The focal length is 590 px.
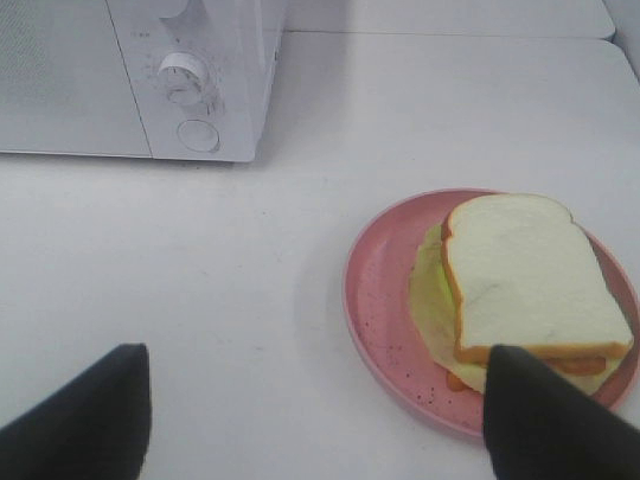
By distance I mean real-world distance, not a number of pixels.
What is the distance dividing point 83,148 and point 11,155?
0.083m

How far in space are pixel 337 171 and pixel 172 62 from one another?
0.588 feet

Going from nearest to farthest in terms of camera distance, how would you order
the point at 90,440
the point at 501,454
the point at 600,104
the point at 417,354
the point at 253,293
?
1. the point at 90,440
2. the point at 501,454
3. the point at 417,354
4. the point at 253,293
5. the point at 600,104

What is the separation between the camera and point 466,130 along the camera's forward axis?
583mm

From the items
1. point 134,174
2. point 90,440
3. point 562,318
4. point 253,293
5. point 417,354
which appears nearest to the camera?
point 90,440

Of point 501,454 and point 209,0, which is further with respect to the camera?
point 209,0

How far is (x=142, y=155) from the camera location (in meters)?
0.533

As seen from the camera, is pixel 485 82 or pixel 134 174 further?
pixel 485 82

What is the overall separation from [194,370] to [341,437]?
0.373 ft

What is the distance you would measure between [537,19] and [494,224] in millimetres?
395

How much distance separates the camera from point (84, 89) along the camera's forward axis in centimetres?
48.1

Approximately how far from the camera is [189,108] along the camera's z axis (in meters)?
0.487

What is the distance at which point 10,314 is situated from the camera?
17.77 inches

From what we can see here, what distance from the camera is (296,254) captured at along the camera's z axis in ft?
1.592

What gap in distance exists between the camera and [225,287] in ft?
1.528

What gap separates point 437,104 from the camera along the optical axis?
609 mm

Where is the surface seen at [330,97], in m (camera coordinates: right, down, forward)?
(0.011, -0.149, 0.617)

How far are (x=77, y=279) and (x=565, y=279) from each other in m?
0.364

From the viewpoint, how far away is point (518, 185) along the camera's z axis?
1.758ft

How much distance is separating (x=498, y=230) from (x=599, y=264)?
8.3 cm

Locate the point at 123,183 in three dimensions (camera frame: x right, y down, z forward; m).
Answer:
(-0.178, -0.052, 0.538)

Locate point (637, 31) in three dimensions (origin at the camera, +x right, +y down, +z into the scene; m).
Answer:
(0.344, -0.227, 0.648)

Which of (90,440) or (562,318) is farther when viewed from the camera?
(562,318)
